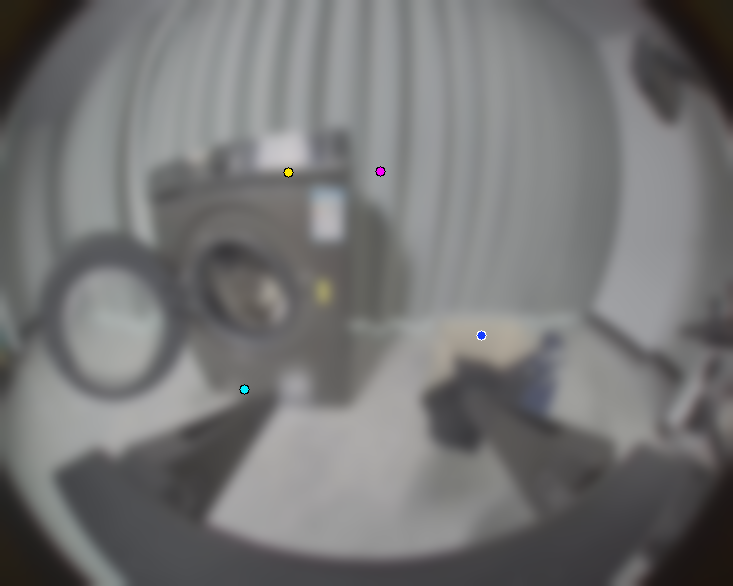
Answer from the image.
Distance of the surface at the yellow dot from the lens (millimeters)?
Depth: 354 mm.

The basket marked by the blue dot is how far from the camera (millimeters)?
Roughly 674 mm.

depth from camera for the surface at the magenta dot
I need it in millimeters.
Somewhere near 857 mm.

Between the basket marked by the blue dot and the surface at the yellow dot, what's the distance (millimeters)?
About 784 mm, straight-line.

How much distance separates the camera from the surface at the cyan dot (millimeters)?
I'd estimate 625 mm.

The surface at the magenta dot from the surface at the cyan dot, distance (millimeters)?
Approximately 1089 mm.

